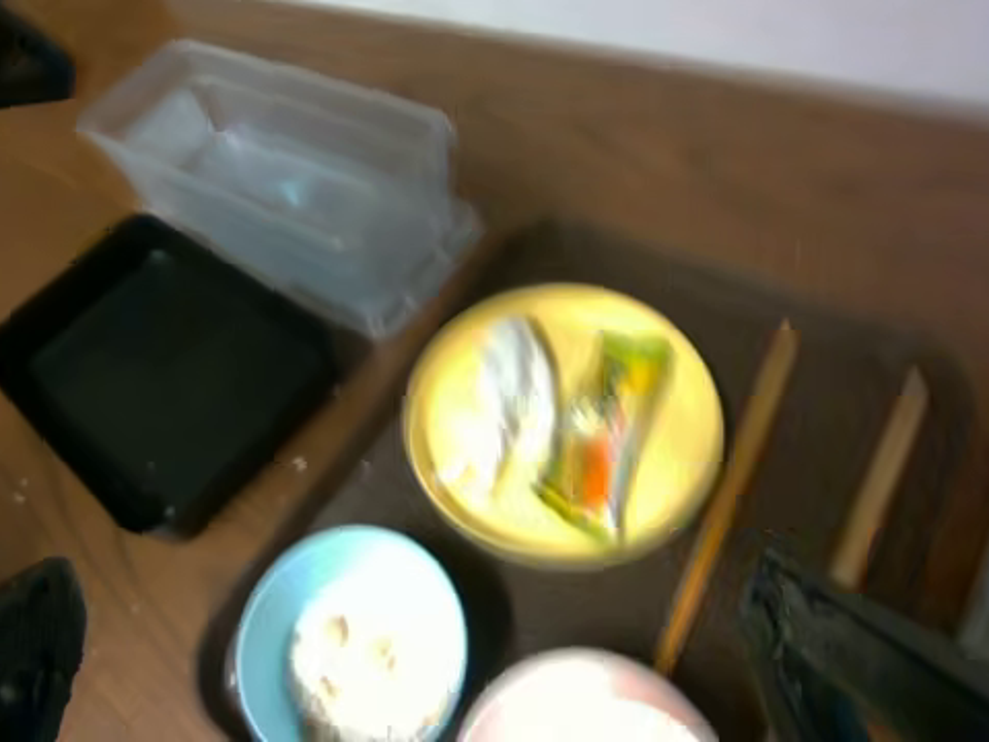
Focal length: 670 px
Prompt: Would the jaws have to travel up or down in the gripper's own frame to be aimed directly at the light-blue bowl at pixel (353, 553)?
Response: down

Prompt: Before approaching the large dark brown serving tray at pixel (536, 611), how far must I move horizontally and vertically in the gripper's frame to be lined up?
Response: right: 2.9 inches, down: 7.9 inches

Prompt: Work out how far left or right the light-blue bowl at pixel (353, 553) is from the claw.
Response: left: 1.1 inches

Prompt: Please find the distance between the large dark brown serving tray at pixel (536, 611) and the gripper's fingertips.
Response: ~11.7 inches

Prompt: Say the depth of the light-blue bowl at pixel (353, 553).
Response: ~14.8 inches

